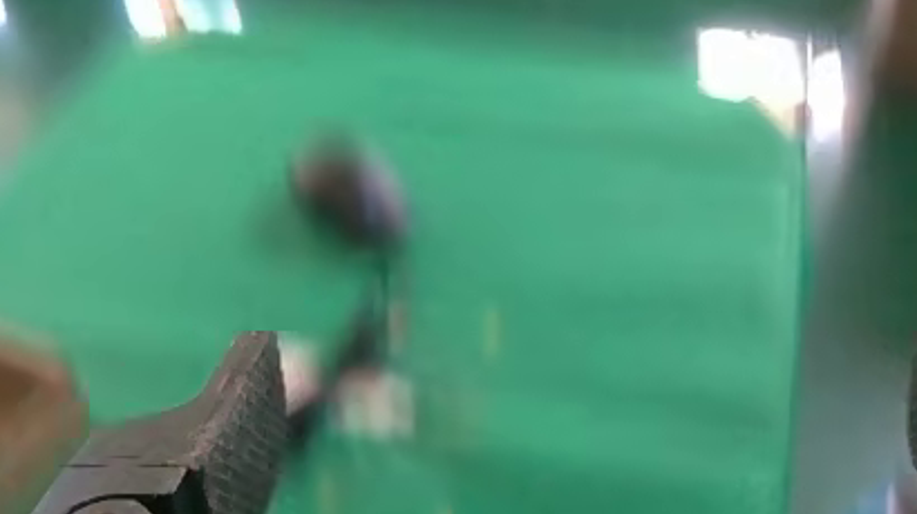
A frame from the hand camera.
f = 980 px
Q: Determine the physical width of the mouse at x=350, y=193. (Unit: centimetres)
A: Approx. 6.0 centimetres.
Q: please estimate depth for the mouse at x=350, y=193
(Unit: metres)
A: Approx. 0.659 metres.
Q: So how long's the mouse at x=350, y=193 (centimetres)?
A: Approx. 9.3 centimetres.
